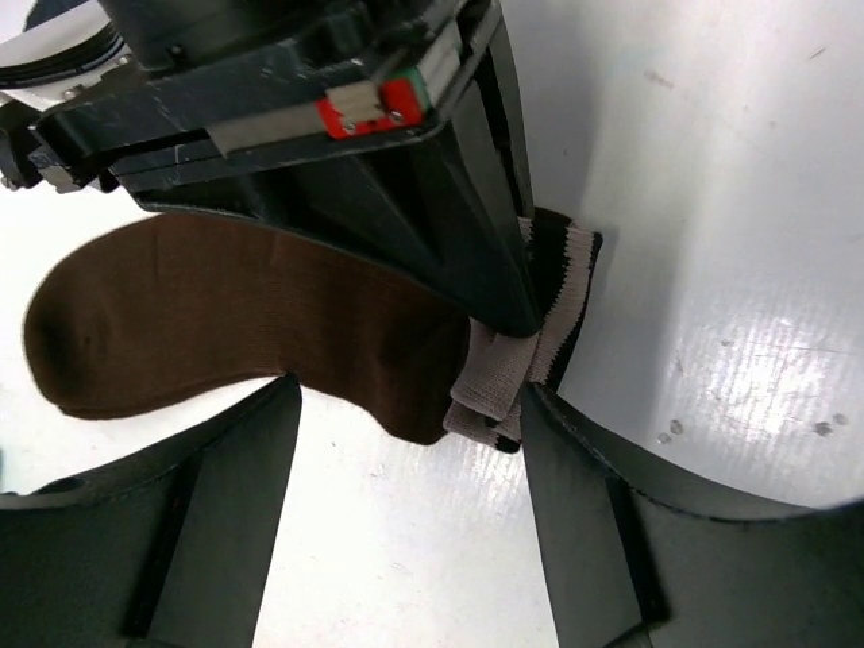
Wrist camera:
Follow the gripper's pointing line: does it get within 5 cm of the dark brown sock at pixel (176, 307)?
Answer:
no
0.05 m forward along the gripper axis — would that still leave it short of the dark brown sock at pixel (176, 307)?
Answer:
yes
